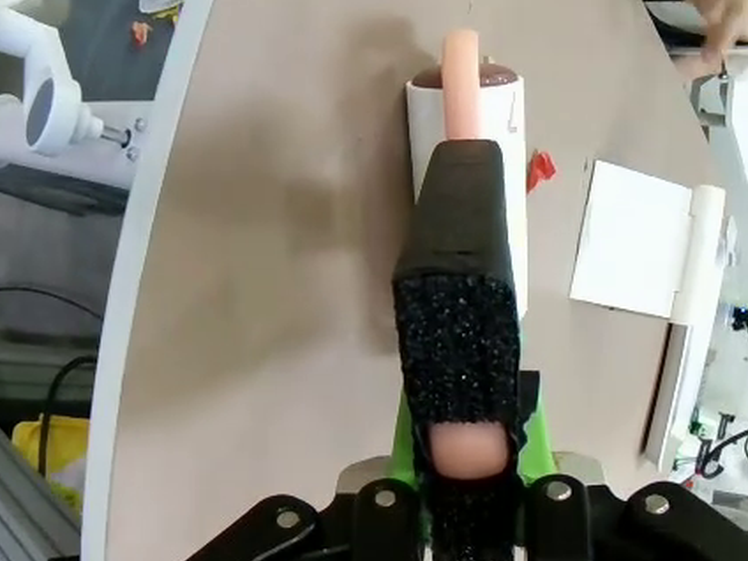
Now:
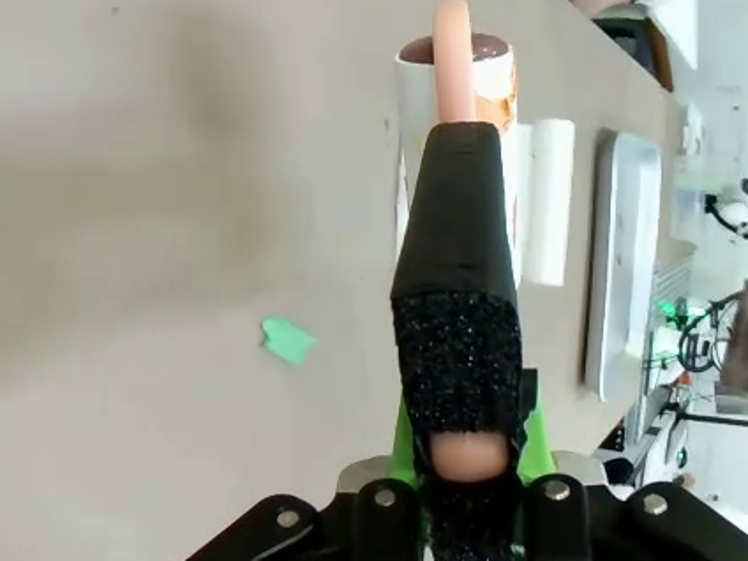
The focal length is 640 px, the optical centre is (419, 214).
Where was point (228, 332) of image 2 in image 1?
hidden
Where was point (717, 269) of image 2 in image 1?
[728, 385]
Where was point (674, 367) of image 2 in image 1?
[685, 469]
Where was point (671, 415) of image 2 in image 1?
hidden
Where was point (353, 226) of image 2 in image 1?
[555, 252]
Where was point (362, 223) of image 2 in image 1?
[560, 251]
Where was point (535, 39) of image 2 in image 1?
[666, 126]
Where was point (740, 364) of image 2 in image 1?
out of view
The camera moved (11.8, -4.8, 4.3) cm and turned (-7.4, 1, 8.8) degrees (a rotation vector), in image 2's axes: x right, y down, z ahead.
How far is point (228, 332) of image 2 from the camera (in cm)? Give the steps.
In image 1: hidden, so can't triangulate
Depth by eye: about 29.0 cm
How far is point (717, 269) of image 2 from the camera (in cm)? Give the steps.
In image 1: (728, 385)
Lens distortion: too large to triangulate
Depth by eye: about 329.4 cm
